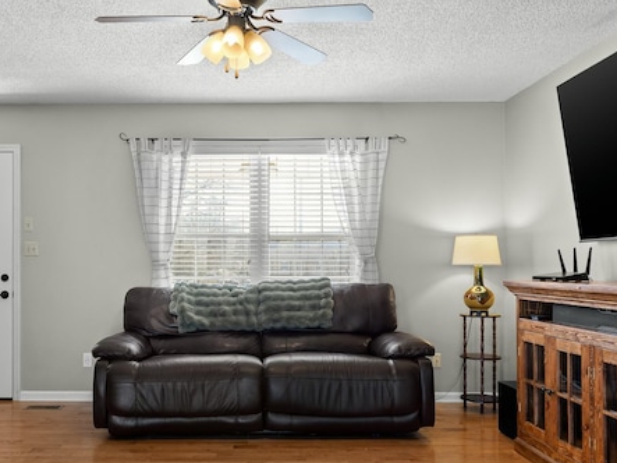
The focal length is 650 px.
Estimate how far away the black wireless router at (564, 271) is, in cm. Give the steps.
Endpoints: (531, 277), (589, 277)
Actual size ~ 30.7 cm
Apparent size = 589 - 531 = 58 px
Distance = focal length * actual size / apparent size = 650 * 30.7 / 58 = 344.1 cm
